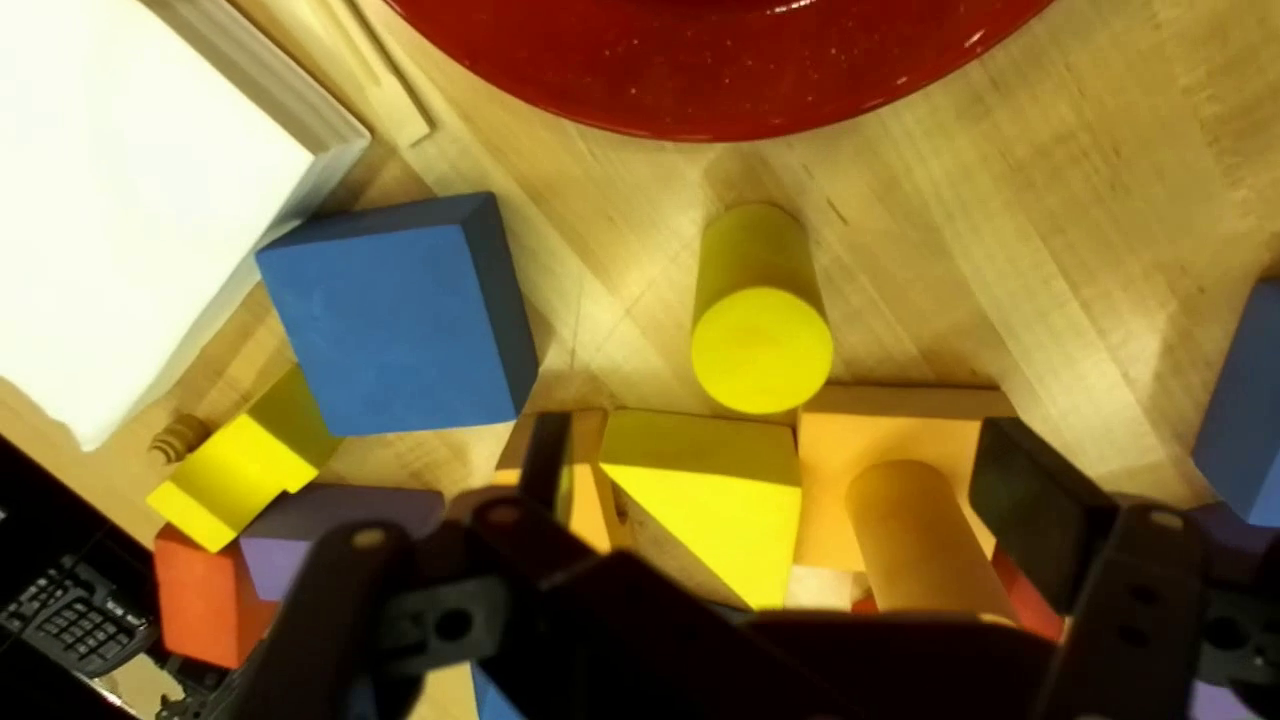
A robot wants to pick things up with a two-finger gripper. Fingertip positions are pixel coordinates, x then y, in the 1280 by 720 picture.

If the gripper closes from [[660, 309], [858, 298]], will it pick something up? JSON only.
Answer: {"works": true}

